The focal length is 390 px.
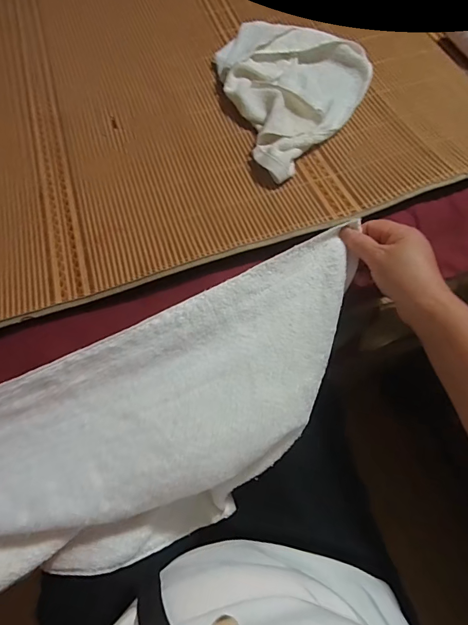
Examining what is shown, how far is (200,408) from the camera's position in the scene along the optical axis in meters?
0.387

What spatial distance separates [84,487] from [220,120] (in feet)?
1.785

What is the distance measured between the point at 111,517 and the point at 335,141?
560 millimetres

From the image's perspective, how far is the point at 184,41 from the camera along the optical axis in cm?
71.9

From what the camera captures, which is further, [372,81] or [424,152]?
[372,81]

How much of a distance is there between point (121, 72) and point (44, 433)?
0.617m

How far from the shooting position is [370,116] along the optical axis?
586mm

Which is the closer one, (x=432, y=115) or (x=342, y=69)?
(x=432, y=115)

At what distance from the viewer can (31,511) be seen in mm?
368

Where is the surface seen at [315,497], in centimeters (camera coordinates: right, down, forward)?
(9.1, 20.8, 43.6)

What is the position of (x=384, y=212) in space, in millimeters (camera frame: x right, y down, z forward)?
(194, -128, 497)

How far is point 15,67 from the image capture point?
0.675 m

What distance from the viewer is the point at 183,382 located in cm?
39.2

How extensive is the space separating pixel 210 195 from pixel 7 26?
0.589m

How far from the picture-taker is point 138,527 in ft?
1.325

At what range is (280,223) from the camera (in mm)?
494

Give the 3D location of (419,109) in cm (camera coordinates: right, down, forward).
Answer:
(28.1, -30.7, 58.7)

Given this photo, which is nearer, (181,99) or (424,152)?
(424,152)

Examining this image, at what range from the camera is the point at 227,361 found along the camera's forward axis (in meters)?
0.397

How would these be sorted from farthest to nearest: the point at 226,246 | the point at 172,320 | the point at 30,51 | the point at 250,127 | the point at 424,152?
1. the point at 30,51
2. the point at 250,127
3. the point at 424,152
4. the point at 226,246
5. the point at 172,320

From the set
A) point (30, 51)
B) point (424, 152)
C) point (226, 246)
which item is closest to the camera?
point (226, 246)

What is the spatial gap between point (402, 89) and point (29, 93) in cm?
60.5

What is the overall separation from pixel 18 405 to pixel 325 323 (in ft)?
1.028
